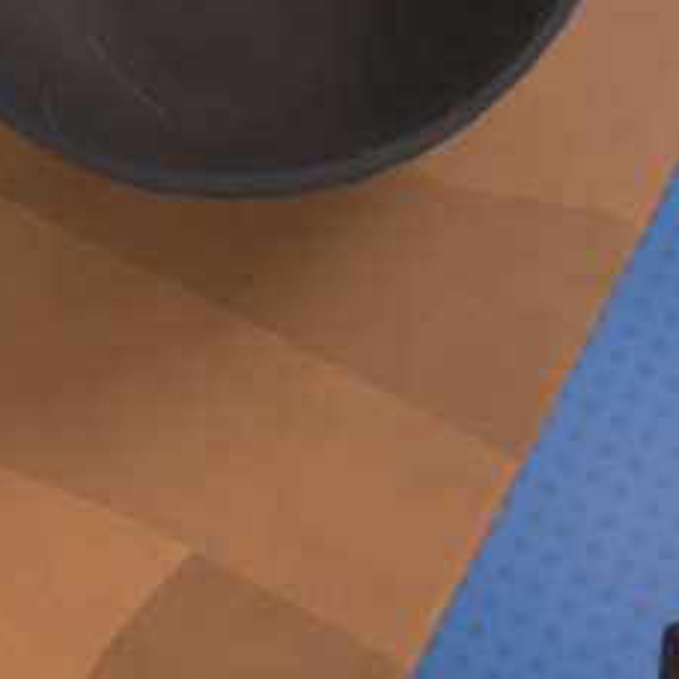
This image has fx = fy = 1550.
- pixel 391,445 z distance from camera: 12 inches.
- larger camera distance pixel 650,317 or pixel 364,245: Pixel 650,317.
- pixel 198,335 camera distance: 12 inches.
